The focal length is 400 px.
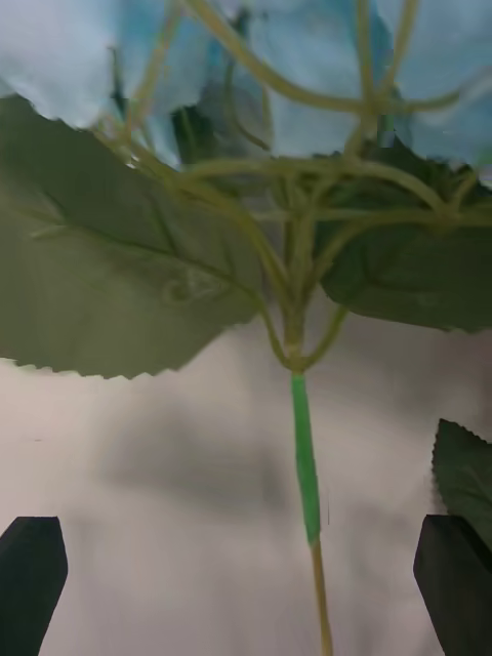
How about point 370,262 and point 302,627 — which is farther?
point 302,627

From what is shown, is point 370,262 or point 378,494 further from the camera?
point 378,494

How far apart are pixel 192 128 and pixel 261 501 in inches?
4.65

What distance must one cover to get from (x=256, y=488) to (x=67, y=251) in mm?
96

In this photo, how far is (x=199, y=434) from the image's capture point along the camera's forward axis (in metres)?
0.13

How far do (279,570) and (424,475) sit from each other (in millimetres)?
60

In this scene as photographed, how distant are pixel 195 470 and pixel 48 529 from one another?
4.5 centimetres

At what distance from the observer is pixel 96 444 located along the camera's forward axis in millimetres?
126

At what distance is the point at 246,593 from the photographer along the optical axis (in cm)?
13.6

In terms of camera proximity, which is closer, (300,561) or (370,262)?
(370,262)

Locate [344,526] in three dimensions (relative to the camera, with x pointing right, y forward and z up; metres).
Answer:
(0.035, 0.137, -0.068)

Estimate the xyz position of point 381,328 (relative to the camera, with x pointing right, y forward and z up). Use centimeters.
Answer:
(4.5, 13.1, 0.0)

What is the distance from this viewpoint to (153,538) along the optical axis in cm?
13.1

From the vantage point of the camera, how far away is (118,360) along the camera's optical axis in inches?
4.89

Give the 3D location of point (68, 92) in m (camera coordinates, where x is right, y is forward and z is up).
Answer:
(-0.028, 0.065, 0.038)

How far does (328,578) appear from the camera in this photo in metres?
0.14

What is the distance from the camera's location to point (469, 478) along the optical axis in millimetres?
133

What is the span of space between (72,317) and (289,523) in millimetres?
98

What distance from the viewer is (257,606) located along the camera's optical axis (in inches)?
5.41

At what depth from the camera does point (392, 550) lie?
0.14 m
